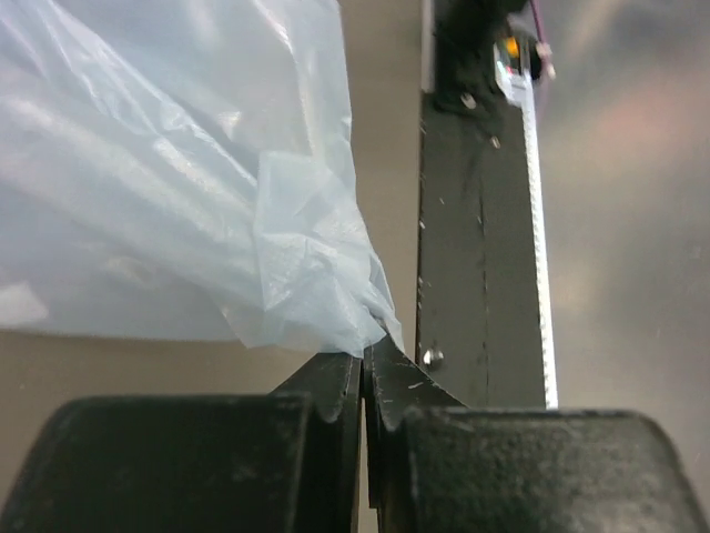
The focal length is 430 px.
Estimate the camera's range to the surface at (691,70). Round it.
22 inches
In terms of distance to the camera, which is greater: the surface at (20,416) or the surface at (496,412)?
The surface at (20,416)
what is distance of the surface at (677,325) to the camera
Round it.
17 inches
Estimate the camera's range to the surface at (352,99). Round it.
17 inches
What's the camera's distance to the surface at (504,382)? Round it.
14 inches
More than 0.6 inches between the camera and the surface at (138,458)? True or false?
True
